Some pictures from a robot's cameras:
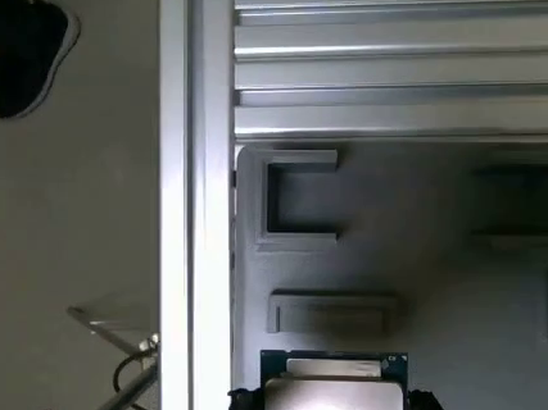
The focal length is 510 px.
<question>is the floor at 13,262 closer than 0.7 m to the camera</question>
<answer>no</answer>
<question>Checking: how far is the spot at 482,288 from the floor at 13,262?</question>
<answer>1.182 m</answer>
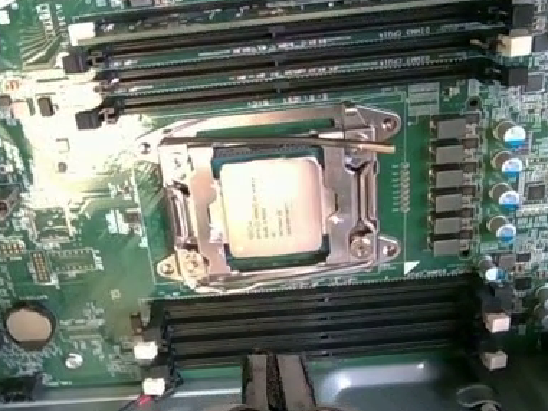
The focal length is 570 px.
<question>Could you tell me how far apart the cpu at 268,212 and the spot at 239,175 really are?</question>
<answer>0.019 m</answer>
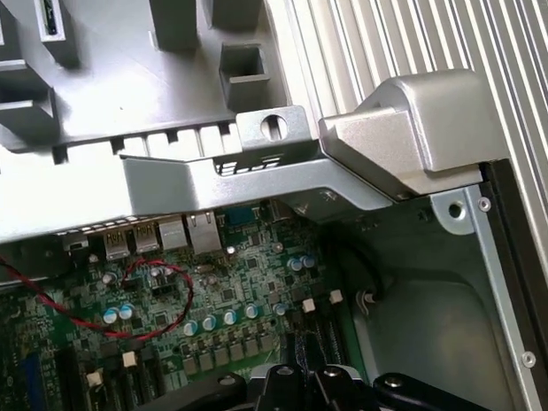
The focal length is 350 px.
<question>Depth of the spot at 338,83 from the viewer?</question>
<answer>0.293 m</answer>
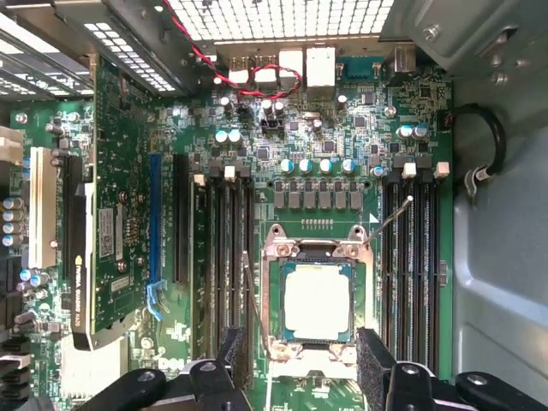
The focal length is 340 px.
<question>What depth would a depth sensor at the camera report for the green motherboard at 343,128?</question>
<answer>0.233 m</answer>
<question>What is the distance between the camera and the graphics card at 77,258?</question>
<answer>0.174 m</answer>
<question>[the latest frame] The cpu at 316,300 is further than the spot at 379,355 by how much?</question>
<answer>0.116 m</answer>
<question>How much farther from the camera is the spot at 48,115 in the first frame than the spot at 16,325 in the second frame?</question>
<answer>0.926 m</answer>
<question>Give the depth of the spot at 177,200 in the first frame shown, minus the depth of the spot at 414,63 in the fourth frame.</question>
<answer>0.046 m</answer>
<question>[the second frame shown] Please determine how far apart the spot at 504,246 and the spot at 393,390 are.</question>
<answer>0.083 m</answer>
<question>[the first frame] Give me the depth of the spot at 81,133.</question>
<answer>1.164 m</answer>
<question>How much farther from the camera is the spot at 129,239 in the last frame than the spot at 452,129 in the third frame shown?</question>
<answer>0.089 m</answer>
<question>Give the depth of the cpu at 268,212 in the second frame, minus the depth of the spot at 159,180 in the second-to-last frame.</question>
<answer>0.127 m</answer>
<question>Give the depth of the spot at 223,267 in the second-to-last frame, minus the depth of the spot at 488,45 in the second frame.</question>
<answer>0.046 m</answer>
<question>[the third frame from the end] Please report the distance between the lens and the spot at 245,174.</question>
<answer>0.219 m</answer>
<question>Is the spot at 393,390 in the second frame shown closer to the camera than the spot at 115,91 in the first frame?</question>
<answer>yes</answer>
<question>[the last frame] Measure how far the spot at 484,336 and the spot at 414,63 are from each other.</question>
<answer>0.166 m</answer>
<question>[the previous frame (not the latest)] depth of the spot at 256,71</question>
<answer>0.259 m</answer>
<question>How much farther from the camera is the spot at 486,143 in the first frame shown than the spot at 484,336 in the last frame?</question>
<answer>0.042 m</answer>
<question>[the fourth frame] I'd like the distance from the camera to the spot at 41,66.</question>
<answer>0.197 m</answer>
